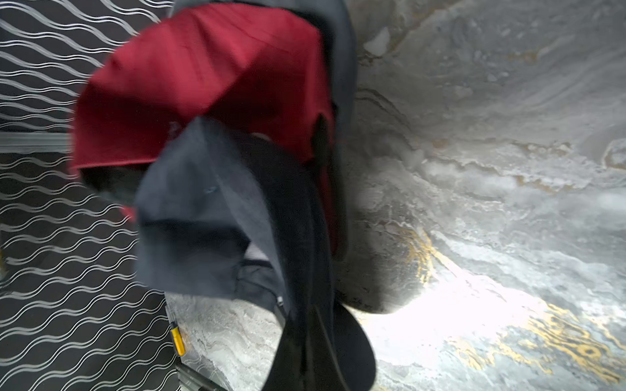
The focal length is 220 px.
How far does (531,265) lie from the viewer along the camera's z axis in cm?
15.0

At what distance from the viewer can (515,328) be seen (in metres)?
0.160

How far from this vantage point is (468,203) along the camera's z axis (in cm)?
16.4

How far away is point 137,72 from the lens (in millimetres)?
160

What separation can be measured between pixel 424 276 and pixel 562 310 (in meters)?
0.077

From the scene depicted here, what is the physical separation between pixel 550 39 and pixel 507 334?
0.177 m

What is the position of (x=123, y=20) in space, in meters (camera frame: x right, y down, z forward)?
(-0.366, -0.316, 0.410)

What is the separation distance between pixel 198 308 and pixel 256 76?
528mm

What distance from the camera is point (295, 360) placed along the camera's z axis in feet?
0.217

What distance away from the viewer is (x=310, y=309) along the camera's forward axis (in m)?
0.088

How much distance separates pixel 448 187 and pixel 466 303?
85 millimetres

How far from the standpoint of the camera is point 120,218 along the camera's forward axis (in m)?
0.716

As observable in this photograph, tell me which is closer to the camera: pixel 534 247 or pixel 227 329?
pixel 534 247

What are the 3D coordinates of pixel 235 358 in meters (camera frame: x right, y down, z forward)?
(-0.153, 0.298, 0.436)

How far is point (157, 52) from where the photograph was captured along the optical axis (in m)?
0.154

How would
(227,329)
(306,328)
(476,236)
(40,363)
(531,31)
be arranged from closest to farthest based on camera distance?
(306,328) → (531,31) → (476,236) → (227,329) → (40,363)

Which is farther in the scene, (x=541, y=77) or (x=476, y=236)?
(x=476, y=236)

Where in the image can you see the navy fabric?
(211, 210)
